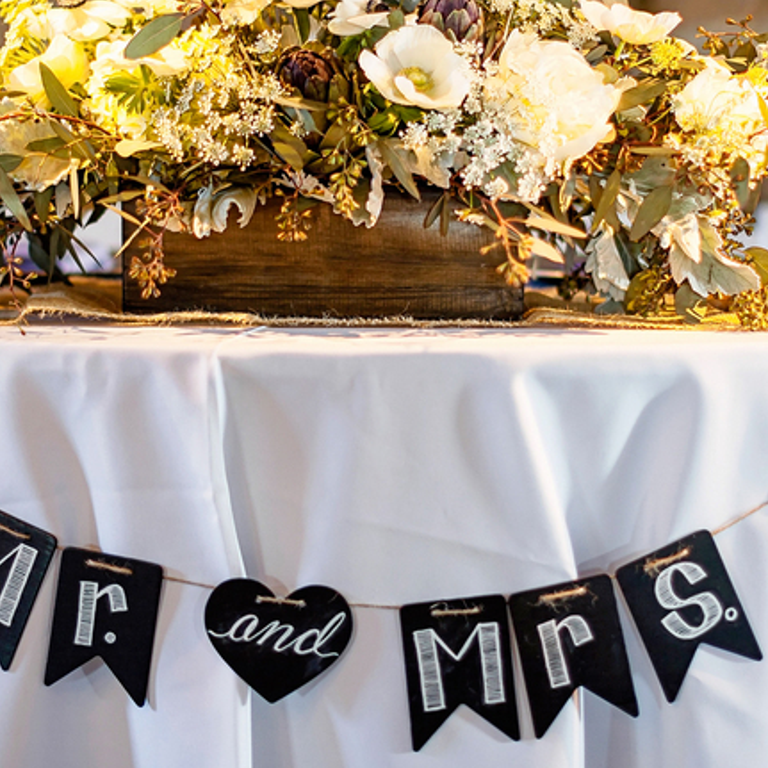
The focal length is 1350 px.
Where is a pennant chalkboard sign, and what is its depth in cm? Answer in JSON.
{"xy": [685, 606], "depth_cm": 87.1}
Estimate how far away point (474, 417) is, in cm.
85.7
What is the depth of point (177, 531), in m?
0.881
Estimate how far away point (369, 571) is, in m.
0.871
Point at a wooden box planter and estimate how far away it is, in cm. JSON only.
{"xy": [337, 268], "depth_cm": 105.9}
